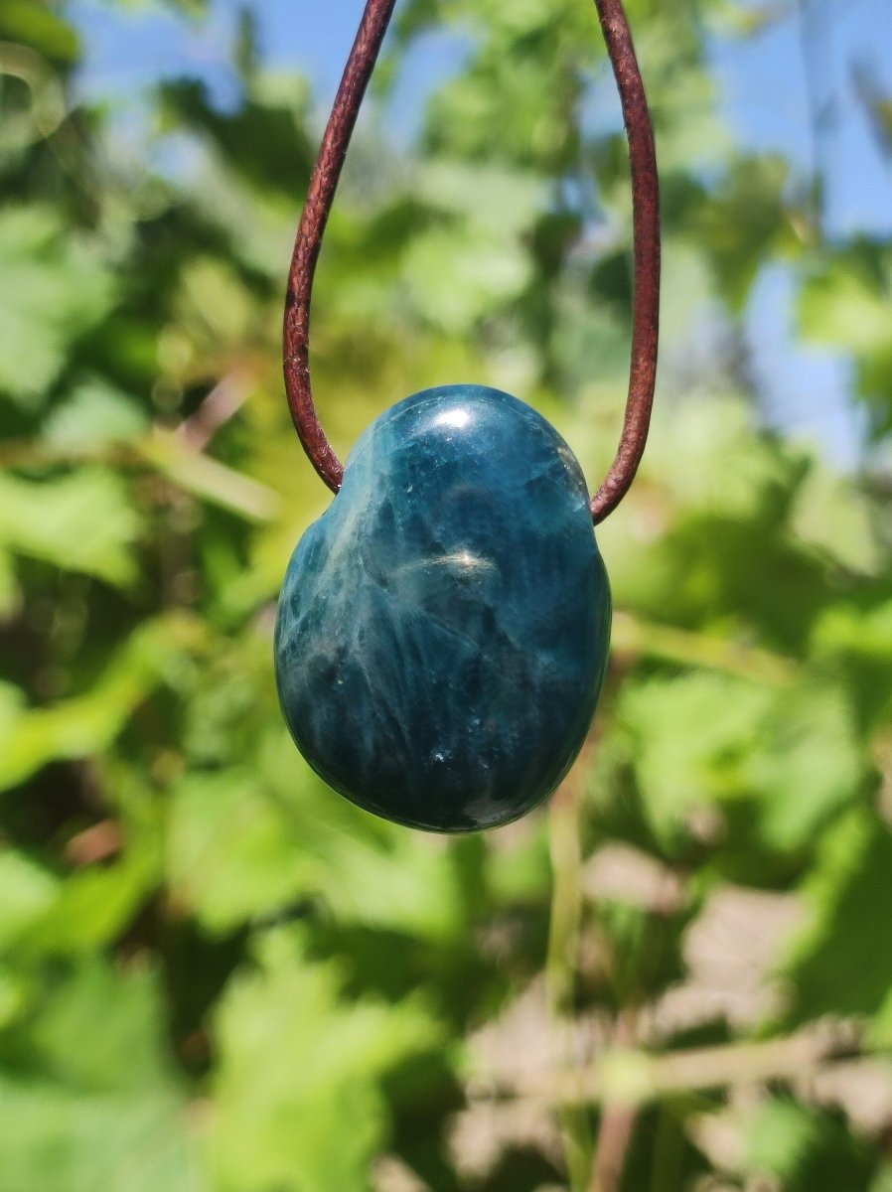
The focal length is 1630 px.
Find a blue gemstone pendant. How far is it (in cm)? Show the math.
Pixel: (447, 614)
Endpoints: (418, 824), (476, 385)
Size in pixels = sqrt((476 - 418)^2 + (824 - 385)^2) = 443 px
Actual size ≈ 2.6 cm
Distance = focal length * actual size / size in pixels = 1630 * 2.6 / 443 = 9.6 cm
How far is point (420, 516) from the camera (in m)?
0.095
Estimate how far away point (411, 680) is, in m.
0.095
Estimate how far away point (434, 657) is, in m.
0.095
